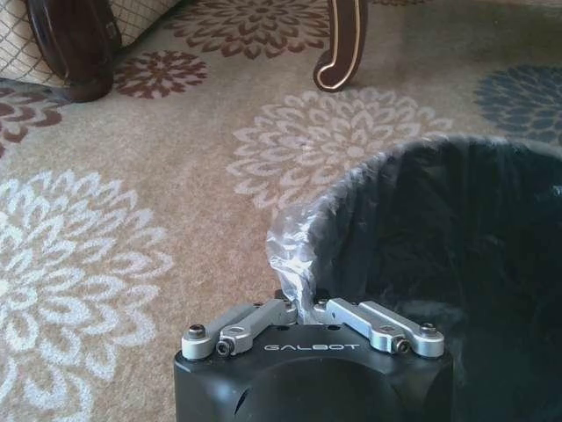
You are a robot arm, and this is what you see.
Tell me which of the surface at (238,61) and the surface at (227,240) is more distant from the lens.
(a) the surface at (227,240) (b) the surface at (238,61)
Answer: b
Could you estimate how far the surface at (164,26) is from the camera?
(a) 55.7 cm (b) 18.2 cm (c) 97.6 cm (d) 31.8 cm
Answer: c
Can you tell me whether the surface at (511,67) or the surface at (10,259) is closer to the camera?
(a) the surface at (511,67) (b) the surface at (10,259)
Answer: b
